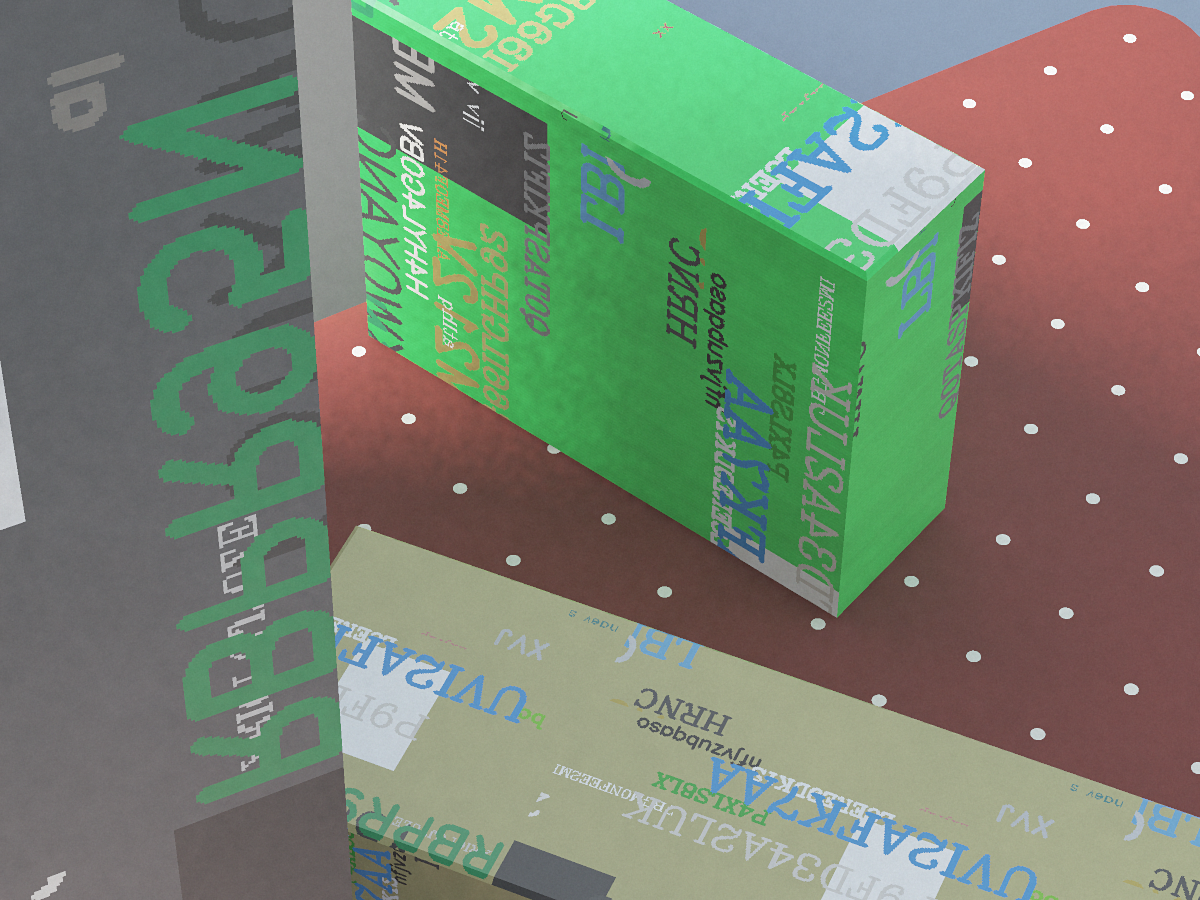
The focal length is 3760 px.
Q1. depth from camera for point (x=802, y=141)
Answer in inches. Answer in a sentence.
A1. That's 21.0 in.

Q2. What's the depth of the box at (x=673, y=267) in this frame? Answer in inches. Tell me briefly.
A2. 21.4 in.

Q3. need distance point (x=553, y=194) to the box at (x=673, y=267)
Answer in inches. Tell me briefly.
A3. About 0.9 in apart.

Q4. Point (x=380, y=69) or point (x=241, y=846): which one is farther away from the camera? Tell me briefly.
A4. Looks like point (x=380, y=69).

